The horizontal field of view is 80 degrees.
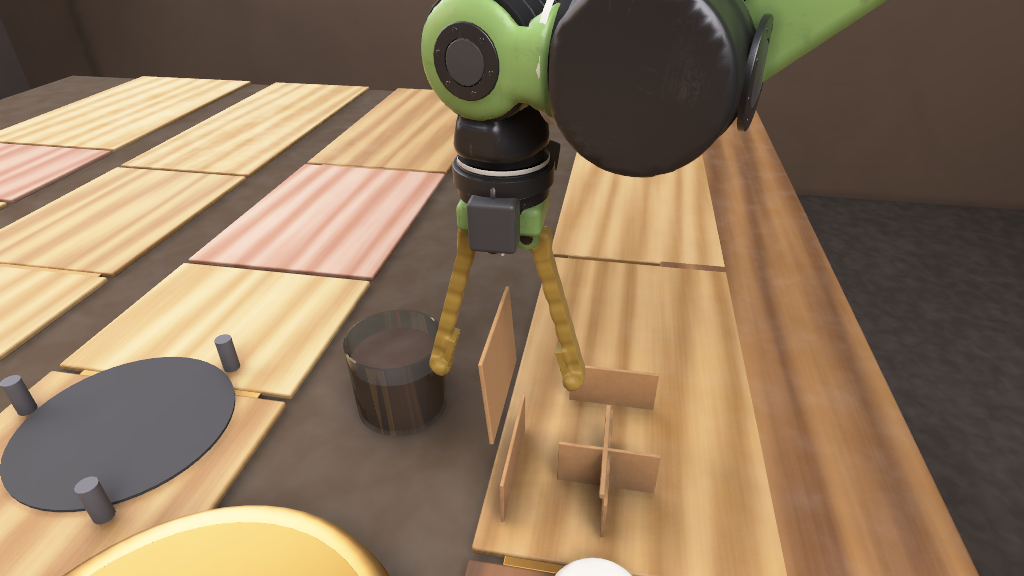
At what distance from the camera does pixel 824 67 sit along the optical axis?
8.044 ft

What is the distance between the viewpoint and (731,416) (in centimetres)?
57.5

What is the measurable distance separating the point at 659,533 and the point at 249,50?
301.2cm

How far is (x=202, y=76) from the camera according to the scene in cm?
296.3

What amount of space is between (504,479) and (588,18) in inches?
12.71

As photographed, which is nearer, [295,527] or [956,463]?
[295,527]

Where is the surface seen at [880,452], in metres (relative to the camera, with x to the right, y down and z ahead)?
(0.322, 0.144, 0.538)

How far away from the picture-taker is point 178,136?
1.229m

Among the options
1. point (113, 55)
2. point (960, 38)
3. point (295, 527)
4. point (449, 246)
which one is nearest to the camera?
point (295, 527)

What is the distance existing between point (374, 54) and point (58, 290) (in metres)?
2.251

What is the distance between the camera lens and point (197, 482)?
515mm

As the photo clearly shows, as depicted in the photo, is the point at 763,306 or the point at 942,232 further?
the point at 942,232

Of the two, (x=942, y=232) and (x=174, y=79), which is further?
(x=942, y=232)

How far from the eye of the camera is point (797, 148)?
103.93 inches

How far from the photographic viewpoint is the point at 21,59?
267.9cm

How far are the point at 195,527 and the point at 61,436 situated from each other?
0.239m

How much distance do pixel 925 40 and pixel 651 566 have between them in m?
2.653

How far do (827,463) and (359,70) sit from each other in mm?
2725

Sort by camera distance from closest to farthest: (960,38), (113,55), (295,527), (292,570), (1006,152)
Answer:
1. (292,570)
2. (295,527)
3. (960,38)
4. (1006,152)
5. (113,55)

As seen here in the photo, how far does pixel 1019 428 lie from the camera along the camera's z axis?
61.64 inches

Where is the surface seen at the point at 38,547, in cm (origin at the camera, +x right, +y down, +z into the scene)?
(-35.7, 19.6, 46.5)

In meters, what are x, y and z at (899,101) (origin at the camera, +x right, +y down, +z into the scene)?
(1.554, -0.748, 2.469)

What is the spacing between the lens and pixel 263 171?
3.588ft
